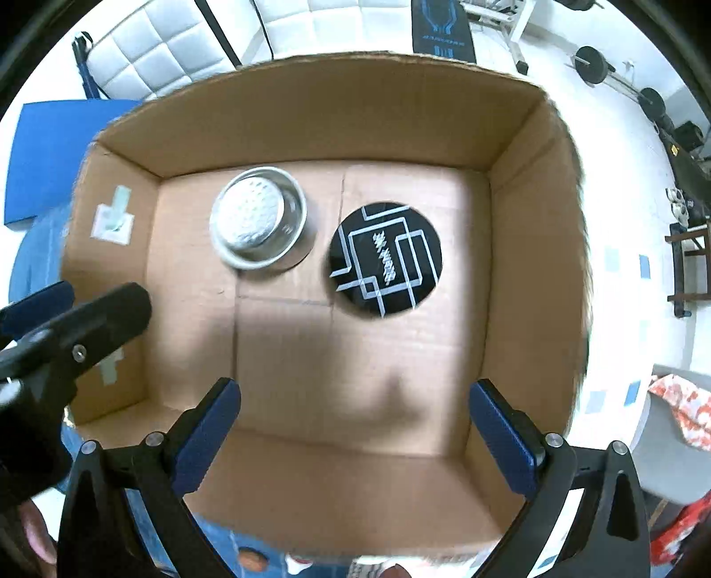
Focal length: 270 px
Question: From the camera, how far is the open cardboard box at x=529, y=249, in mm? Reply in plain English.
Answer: Relative to the camera, the open cardboard box at x=529, y=249 sits at a depth of 145 millimetres.

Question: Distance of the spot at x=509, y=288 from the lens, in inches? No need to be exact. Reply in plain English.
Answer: From the lens, the spot at x=509, y=288 is about 7 inches away.

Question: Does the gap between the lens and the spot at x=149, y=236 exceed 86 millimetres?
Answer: Yes

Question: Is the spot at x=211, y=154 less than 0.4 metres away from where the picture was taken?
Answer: Yes

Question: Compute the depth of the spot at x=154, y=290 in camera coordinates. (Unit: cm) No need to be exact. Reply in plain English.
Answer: Relative to the camera, the spot at x=154, y=290 sits at a depth of 21 centimetres.

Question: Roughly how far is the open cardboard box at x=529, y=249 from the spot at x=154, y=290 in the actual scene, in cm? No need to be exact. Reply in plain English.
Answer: From the open cardboard box at x=529, y=249 to the spot at x=154, y=290 it is 31 centimetres.

